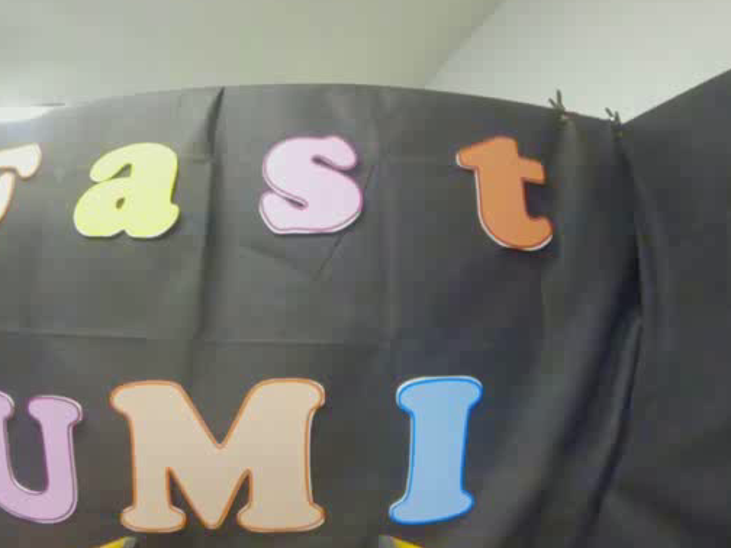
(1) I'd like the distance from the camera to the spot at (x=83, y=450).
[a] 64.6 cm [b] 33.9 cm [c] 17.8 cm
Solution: a
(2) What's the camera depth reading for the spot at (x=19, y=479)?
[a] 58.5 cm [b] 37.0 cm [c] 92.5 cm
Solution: a
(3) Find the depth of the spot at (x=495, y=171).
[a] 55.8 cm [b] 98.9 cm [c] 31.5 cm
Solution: b
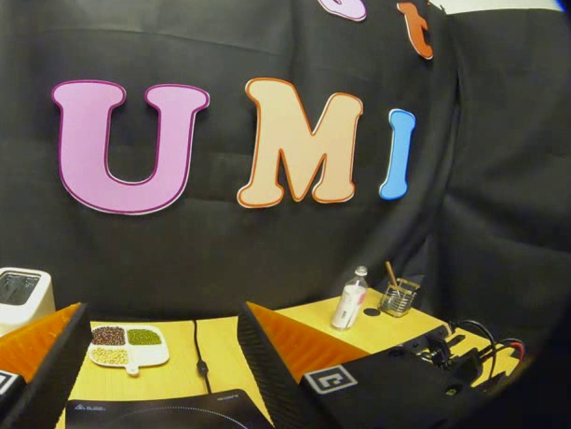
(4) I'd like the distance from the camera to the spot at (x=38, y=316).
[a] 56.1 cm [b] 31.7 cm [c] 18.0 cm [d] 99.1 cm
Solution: b
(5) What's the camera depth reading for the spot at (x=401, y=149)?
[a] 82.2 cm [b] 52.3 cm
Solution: a
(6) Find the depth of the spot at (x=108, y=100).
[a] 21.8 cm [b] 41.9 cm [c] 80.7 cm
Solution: b
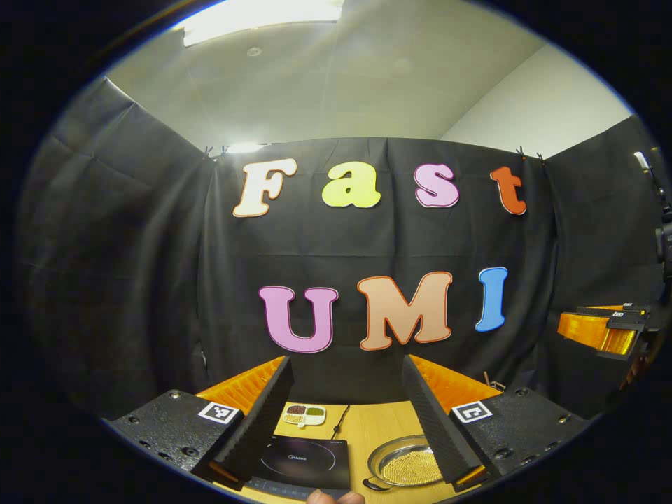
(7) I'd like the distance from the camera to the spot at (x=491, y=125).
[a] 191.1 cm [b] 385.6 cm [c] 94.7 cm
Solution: c
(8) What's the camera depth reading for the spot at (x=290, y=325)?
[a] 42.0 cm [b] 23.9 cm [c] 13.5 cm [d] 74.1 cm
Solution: d
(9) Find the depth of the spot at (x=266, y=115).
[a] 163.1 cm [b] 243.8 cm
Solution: a
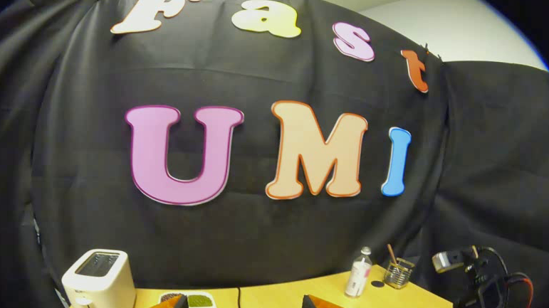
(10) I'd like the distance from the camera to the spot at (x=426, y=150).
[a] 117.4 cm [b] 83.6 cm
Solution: b
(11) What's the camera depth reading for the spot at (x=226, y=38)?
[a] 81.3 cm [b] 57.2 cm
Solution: b
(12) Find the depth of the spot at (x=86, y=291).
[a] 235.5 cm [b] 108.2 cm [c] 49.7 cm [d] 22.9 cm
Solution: d
